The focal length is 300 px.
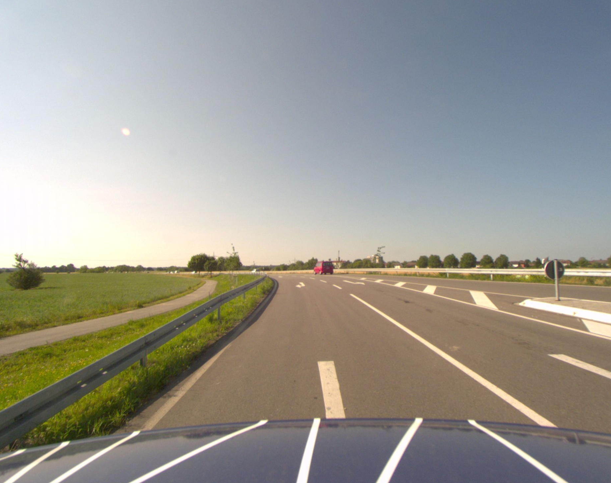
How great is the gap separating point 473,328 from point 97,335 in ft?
43.2

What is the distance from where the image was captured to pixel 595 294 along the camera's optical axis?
11532 millimetres

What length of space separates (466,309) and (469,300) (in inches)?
84.2

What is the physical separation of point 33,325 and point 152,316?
199 inches

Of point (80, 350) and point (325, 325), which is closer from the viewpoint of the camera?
point (325, 325)

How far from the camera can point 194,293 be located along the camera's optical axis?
40.9 meters

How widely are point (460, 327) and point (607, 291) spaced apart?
10415mm

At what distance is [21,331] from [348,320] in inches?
560

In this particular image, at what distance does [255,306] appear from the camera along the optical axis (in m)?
11.4

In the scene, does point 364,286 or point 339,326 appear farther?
point 364,286

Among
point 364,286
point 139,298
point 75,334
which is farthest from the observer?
point 139,298

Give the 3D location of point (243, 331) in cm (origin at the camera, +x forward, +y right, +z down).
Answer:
(771, -158, 232)

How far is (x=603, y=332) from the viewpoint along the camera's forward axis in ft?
19.6

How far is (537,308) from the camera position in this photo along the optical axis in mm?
8579

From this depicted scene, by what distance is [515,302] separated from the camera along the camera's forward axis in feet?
34.2

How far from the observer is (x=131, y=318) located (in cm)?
1727

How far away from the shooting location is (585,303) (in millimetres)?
9355

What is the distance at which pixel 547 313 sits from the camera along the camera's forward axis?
804 centimetres

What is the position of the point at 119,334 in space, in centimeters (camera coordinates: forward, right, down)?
(1222, -745, 374)

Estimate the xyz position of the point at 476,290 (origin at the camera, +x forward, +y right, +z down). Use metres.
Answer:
(14.24, 8.43, 2.40)

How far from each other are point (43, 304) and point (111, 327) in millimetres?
16489

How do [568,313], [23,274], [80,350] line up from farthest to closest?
[23,274] > [80,350] > [568,313]
